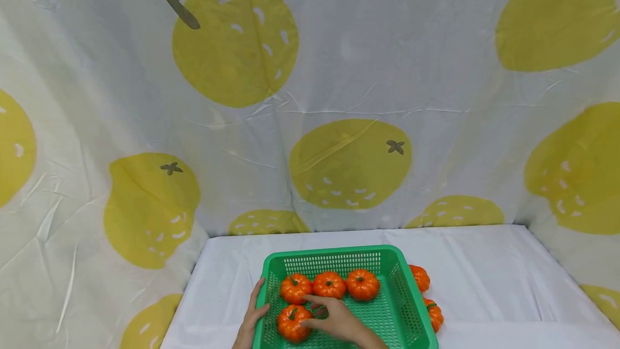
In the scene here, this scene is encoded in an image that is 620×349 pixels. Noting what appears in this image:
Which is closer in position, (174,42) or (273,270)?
(174,42)

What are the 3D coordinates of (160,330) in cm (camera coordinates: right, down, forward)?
(-36.2, 42.0, 60.6)

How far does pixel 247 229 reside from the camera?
85.0 cm

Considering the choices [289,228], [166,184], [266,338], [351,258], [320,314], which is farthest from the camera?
[289,228]

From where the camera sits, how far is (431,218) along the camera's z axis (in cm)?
79.4

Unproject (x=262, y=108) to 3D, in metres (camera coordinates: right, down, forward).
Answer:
(-0.108, -0.166, 0.581)

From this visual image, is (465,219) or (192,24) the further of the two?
(465,219)

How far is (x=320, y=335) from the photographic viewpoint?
0.585 meters

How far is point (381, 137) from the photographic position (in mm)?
628

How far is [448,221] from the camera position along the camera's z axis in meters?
0.803

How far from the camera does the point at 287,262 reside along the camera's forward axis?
28.42 inches

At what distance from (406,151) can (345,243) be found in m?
0.354

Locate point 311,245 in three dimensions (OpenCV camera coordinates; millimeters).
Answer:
(4, 241, 792)

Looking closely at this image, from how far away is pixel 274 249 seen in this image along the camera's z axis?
788 mm

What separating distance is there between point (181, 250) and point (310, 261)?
37.6 centimetres

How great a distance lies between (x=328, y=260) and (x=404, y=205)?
0.932 feet

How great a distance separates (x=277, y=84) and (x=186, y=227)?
52.7cm

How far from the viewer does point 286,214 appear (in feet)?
2.635

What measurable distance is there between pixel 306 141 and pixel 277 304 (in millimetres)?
447

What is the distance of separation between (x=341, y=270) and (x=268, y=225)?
27.8 centimetres

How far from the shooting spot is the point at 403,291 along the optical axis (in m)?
0.589

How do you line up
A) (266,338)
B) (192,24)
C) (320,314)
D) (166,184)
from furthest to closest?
(166,184) > (320,314) > (266,338) > (192,24)

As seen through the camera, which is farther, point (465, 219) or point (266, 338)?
point (465, 219)
